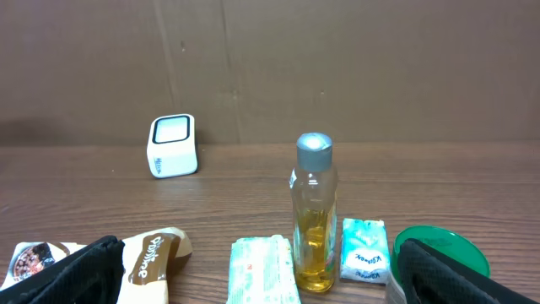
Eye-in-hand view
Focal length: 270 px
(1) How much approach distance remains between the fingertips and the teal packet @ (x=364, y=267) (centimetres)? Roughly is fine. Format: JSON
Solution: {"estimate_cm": 14}
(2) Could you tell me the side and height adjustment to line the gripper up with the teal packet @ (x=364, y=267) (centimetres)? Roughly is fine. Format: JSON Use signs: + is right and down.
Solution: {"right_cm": 10, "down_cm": 16}
